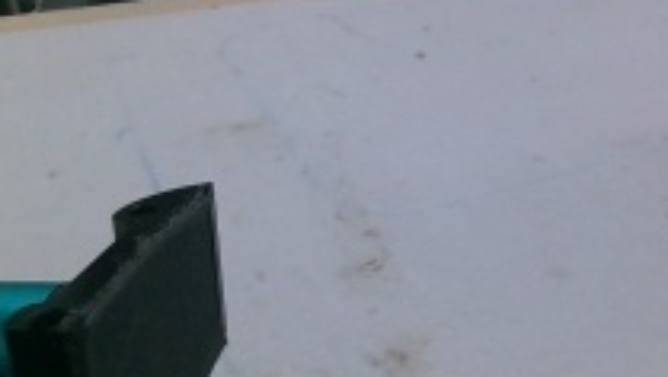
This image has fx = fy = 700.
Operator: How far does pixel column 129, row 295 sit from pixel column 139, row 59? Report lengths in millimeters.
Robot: 288 mm
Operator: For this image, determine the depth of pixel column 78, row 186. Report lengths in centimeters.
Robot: 26.4 cm
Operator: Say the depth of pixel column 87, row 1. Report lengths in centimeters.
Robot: 155.4 cm
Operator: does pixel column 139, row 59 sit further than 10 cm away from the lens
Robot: Yes
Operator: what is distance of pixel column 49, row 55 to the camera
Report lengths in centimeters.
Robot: 34.8 cm
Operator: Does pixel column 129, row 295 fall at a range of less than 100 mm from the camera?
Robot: Yes
